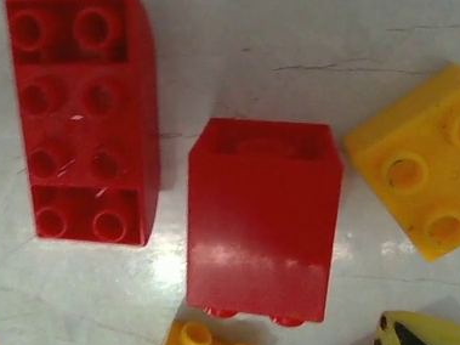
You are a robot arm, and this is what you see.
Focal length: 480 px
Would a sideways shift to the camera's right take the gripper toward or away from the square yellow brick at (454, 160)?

toward

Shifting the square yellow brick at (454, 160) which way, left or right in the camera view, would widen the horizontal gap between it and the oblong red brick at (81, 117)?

right

